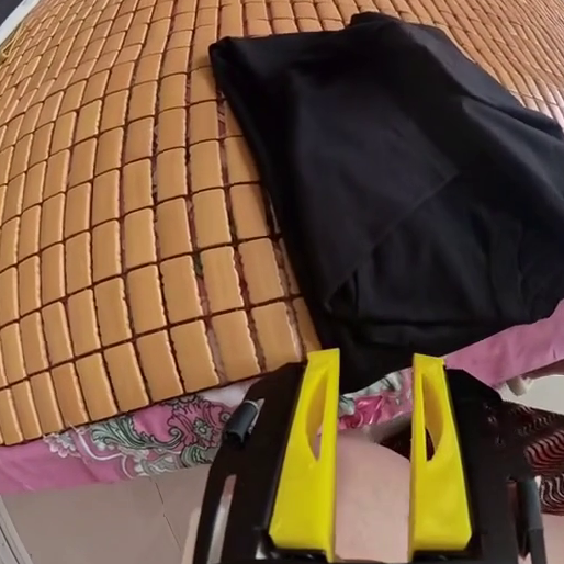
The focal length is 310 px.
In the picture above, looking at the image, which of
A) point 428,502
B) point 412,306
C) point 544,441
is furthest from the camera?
point 544,441

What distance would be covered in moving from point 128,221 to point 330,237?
142 mm

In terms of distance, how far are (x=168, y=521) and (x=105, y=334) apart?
81.5 cm

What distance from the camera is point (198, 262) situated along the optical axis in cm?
20.9

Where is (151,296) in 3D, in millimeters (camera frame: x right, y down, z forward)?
(-85, 7, 201)

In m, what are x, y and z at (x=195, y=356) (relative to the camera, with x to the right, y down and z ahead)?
(-0.055, 0.044, 0.192)

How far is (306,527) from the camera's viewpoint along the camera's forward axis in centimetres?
5.4

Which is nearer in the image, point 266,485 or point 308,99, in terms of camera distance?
point 266,485

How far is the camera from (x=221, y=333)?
19.6 cm

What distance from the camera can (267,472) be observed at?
0.228 ft

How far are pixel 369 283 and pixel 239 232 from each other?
0.092m

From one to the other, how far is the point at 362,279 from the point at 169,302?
0.403 ft

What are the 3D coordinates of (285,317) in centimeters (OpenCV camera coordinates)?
(0.2, 2.2, 19.9)

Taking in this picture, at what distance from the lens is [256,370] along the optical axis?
19.0 cm

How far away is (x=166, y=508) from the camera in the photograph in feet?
2.299

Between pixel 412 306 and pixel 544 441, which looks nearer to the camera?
pixel 412 306

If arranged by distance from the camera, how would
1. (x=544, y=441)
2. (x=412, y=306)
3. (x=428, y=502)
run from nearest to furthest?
(x=428, y=502) < (x=412, y=306) < (x=544, y=441)

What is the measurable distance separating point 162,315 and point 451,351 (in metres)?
0.201

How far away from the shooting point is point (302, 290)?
0.666 feet

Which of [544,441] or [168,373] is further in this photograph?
[544,441]

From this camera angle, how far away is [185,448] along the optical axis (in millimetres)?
199

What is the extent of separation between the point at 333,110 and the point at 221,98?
0.307 ft

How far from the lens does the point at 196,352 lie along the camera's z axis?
0.192 metres
